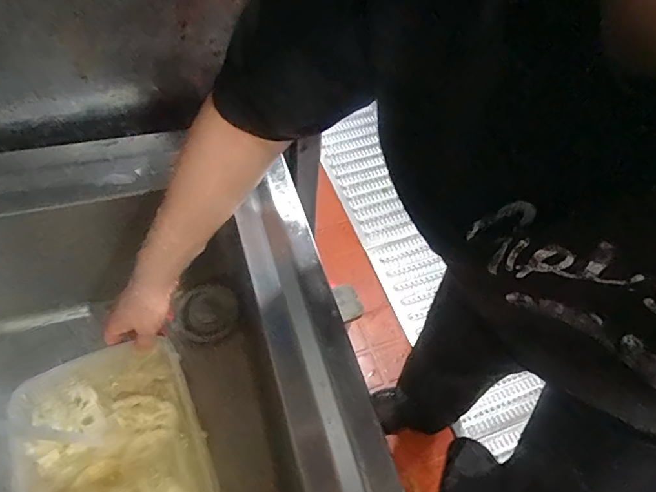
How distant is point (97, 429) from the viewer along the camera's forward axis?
466 mm

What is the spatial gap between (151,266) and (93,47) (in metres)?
0.216

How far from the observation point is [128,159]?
476 millimetres

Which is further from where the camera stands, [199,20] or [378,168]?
[378,168]

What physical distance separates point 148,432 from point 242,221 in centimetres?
24.0

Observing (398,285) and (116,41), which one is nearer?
(116,41)

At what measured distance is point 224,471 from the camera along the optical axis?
542 millimetres

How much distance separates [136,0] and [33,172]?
0.197 meters

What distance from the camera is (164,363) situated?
51.0 centimetres

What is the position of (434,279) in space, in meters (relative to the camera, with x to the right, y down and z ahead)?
(0.301, 0.094, 1.298)

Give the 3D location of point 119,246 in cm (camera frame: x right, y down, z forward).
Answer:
(-24.3, 0.0, 52.3)

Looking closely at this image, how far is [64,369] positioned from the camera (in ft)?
1.594

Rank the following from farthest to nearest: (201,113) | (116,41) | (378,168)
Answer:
(378,168) > (116,41) > (201,113)

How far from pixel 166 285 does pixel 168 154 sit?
0.142 m

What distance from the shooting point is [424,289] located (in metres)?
1.282

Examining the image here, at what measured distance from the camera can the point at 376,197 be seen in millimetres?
1424

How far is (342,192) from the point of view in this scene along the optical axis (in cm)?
143.7

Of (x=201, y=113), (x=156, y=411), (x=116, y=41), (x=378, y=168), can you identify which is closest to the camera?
(x=201, y=113)

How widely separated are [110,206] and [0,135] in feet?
0.423

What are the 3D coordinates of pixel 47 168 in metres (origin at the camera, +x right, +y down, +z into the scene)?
(-0.284, -0.078, 0.452)

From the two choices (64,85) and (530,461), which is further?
(530,461)

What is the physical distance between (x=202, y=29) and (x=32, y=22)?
0.148 metres

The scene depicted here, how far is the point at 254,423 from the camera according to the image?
0.576 m
